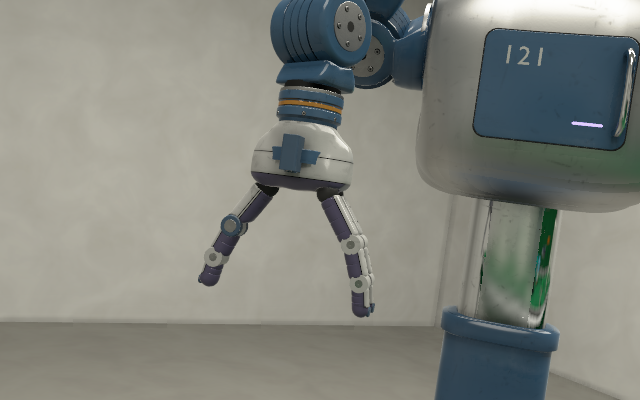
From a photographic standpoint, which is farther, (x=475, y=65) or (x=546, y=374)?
(x=546, y=374)

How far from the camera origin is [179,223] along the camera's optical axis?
158.99 inches

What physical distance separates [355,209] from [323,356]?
139.3cm

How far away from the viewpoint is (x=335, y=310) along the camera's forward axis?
4.757m

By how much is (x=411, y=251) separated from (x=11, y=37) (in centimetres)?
342.3

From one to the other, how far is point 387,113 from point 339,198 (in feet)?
14.605

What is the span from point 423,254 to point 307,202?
1295 millimetres

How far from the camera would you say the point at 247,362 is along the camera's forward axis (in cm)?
342.3

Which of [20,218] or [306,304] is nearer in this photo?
[20,218]

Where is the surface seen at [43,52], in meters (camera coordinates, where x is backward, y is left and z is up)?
(-3.527, 1.677, 0.895)

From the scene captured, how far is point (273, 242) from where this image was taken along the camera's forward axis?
174.02 inches

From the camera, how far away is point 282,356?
3.652 meters

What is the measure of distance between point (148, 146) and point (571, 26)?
11.679ft

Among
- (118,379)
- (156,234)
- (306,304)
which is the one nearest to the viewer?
(118,379)

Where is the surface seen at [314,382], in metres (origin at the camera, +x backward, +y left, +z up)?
(-3.235, 0.031, -1.015)

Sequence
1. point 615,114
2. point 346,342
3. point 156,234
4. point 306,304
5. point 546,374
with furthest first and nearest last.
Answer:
point 306,304, point 346,342, point 156,234, point 546,374, point 615,114

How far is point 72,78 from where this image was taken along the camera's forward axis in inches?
142.54

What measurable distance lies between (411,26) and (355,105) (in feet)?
13.149

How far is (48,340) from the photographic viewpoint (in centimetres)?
329.8

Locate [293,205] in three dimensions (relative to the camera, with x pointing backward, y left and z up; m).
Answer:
(-4.482, 0.204, -0.042)

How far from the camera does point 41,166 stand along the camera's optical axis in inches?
140.60

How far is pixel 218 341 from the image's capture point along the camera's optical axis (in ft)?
12.410
